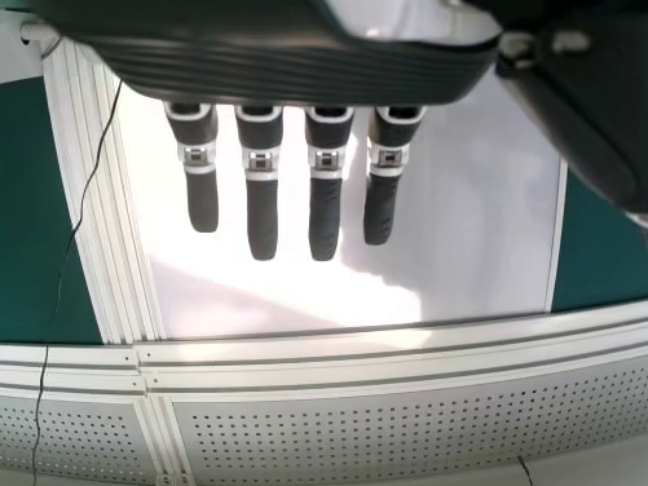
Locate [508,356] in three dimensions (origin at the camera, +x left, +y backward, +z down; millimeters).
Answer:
(-264, -693, 164)

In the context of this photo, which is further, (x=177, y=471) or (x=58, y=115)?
(x=177, y=471)

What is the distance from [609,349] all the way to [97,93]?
31.69 inches

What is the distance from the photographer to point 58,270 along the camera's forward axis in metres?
0.646

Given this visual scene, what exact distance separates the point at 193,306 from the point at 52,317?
8.76 inches

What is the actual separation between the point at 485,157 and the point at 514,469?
541 mm

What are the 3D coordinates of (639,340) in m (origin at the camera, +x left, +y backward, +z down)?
(-0.496, -0.703, 0.160)

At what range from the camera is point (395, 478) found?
787mm

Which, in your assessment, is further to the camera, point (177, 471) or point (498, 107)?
point (177, 471)

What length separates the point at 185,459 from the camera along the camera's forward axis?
76.3 centimetres

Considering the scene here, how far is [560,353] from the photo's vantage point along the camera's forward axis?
2.289ft

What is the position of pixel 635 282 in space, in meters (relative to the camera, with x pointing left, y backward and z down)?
(-0.462, -0.671, 0.065)

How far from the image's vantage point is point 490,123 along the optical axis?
0.569 metres

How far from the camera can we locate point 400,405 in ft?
2.366

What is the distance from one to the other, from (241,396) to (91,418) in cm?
25.8

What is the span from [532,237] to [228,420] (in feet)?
1.655

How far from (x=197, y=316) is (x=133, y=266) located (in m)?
0.107

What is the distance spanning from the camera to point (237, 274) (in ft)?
2.112

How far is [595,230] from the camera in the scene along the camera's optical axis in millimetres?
635

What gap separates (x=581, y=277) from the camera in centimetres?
66.1
